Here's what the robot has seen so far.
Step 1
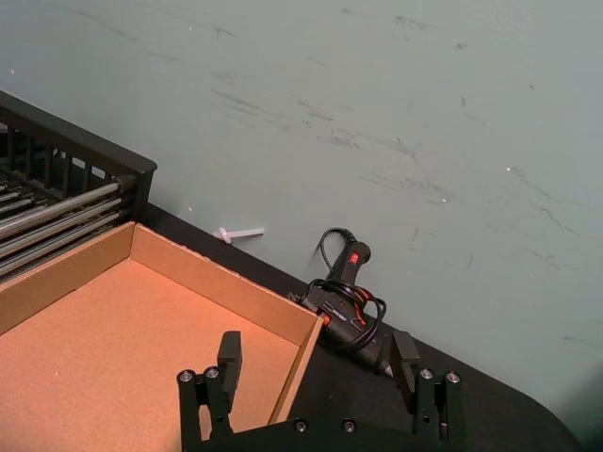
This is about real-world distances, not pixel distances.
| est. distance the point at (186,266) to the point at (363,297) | 172 millimetres |
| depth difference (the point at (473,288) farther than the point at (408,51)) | 51 millimetres |
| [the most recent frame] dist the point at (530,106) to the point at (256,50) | 259 millimetres |
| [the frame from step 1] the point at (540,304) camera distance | 364 millimetres |
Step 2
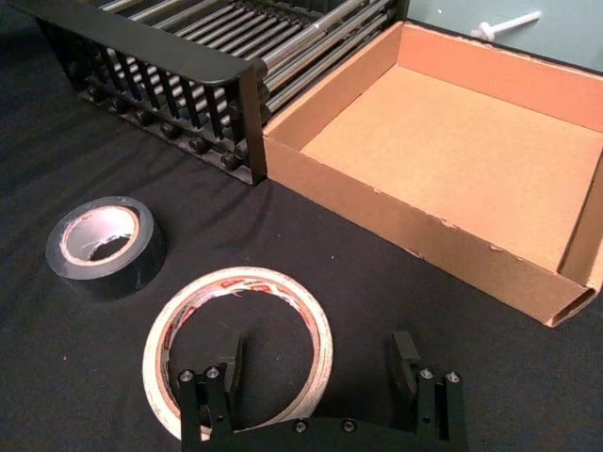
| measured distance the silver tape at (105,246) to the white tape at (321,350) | 152 millimetres |
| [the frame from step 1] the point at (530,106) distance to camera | 313 millimetres |
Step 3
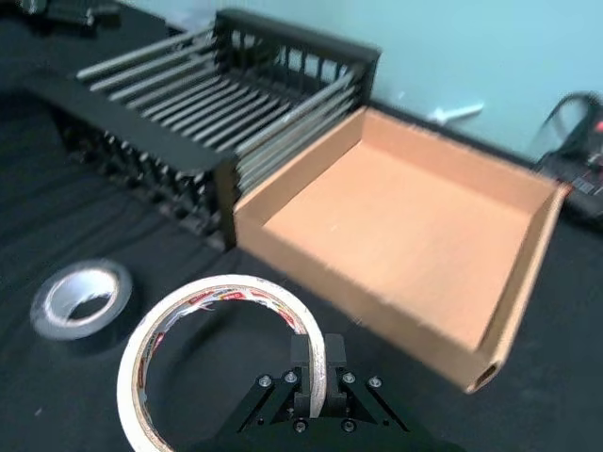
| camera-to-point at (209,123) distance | 409 millimetres |
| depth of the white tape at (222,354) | 236 millimetres |
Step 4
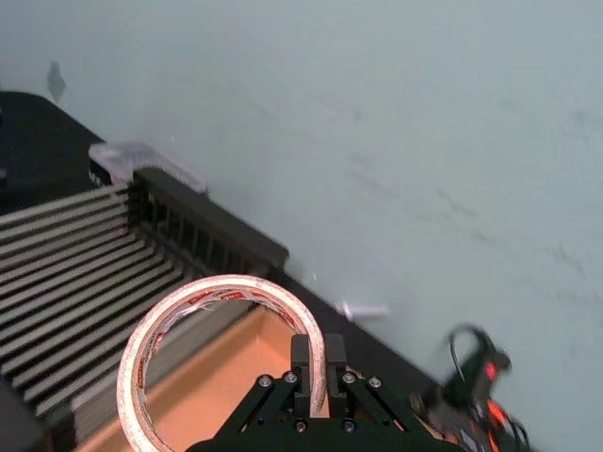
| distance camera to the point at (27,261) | 368 millimetres |
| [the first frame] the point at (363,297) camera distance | 361 millimetres |
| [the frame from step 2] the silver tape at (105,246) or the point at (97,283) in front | the point at (97,283) |
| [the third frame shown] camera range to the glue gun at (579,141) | 332 millimetres |
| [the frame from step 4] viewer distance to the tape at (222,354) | 334 millimetres |
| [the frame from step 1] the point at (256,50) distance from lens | 373 millimetres |
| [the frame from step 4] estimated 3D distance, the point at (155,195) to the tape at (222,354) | 205 millimetres |
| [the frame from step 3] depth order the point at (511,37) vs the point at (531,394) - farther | the point at (511,37) |
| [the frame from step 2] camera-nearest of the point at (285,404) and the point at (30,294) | the point at (285,404) |
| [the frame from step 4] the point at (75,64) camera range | 674 millimetres |
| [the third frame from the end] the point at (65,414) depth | 174 millimetres |
